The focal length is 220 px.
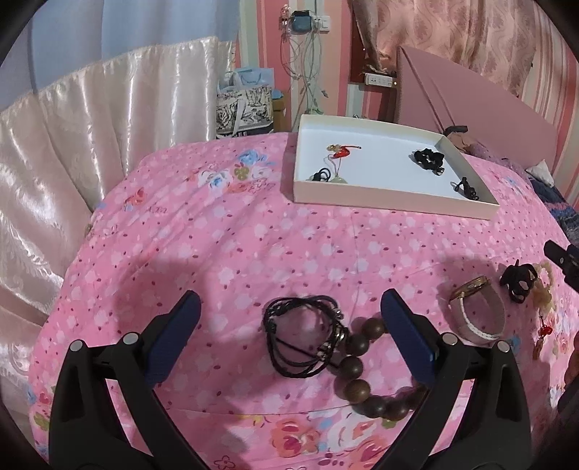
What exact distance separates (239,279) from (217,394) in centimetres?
10.8

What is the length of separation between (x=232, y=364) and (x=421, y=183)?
0.355 meters

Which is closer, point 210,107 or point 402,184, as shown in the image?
point 402,184

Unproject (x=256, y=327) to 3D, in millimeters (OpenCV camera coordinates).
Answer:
(-27, 80, 173)

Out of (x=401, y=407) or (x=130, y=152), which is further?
(x=130, y=152)

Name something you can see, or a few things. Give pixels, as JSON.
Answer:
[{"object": "black cord bracelet", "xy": [304, 336]}]

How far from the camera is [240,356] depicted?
0.507 ft

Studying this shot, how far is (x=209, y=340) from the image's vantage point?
6.36 inches

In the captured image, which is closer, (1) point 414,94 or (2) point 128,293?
(2) point 128,293

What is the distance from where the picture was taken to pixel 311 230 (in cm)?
24.9

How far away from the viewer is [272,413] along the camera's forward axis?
12.4cm

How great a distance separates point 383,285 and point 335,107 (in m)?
1.098

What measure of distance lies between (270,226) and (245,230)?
2.8 cm

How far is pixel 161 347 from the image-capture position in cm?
6.5

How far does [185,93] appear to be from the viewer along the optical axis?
0.446m

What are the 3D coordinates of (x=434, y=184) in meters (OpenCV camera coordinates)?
(0.244, -0.078, 0.312)

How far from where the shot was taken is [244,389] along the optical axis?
0.137 meters

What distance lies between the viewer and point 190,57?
0.392m
